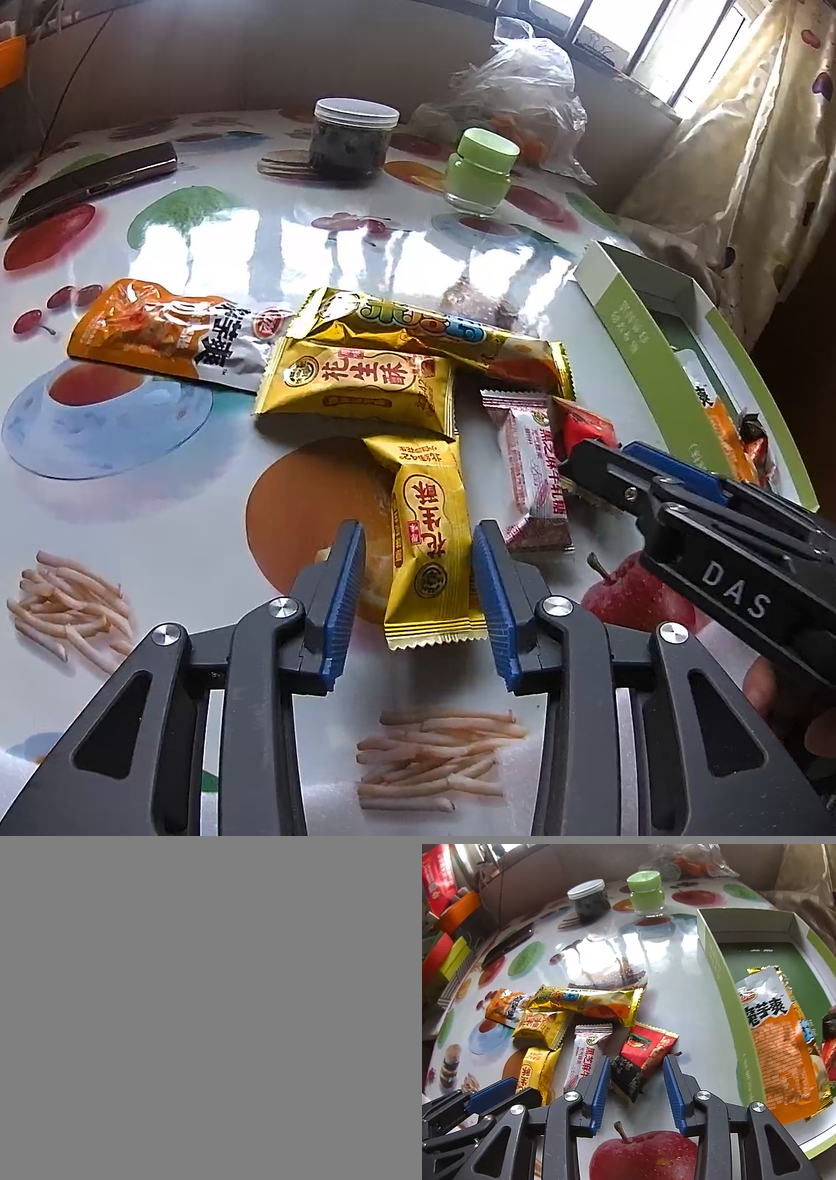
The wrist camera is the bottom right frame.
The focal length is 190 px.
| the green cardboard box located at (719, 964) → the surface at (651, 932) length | 12.5 centimeters. |
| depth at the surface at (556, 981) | 22.1 centimeters. |
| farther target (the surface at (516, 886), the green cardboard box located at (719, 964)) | The surface at (516, 886). |
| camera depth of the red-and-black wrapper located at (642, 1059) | 12.4 centimeters. |
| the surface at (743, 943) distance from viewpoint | 17.7 centimeters. |
